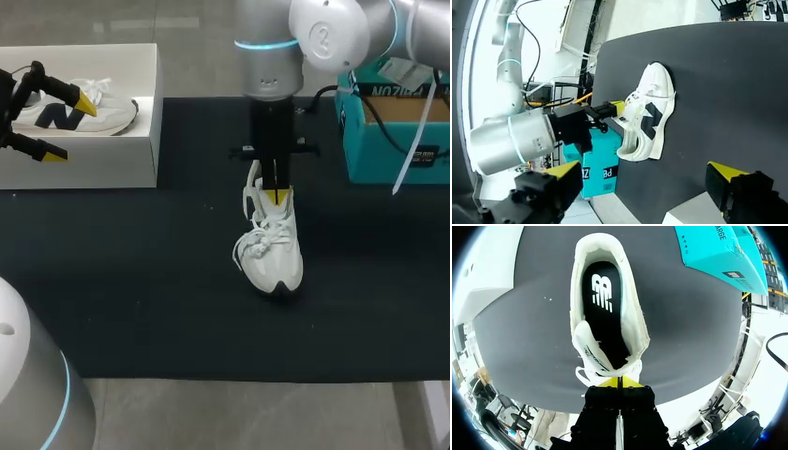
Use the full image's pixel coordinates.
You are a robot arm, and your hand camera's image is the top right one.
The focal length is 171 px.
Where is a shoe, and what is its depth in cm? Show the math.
Position in the image: (646, 117)
Edge pixels: (633, 161), (660, 63)
Size in the image = sqrt((660 - 633)^2 + (161 - 63)^2) = 102 px
Actual size: about 28.5 cm
Depth = focal length * actual size / size in the image = 171 * 28.5 / 102 = 47.8 cm
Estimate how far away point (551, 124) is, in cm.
29.7
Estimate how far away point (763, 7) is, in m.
0.729
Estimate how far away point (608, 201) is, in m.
2.414
